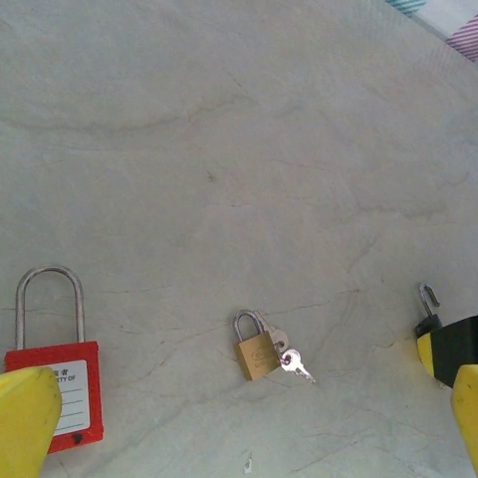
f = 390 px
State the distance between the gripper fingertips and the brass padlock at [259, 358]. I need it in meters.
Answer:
0.158 m.
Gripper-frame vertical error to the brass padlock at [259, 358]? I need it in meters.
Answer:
Down by 0.103 m.
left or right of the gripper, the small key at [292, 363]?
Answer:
Right.
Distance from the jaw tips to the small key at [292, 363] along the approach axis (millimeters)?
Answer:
134 mm.
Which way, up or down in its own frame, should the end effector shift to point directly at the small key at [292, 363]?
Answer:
Down.
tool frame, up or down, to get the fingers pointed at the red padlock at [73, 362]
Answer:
Down.
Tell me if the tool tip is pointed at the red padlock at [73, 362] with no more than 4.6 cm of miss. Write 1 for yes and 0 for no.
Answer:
0
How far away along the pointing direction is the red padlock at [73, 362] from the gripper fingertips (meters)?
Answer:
0.069 m.
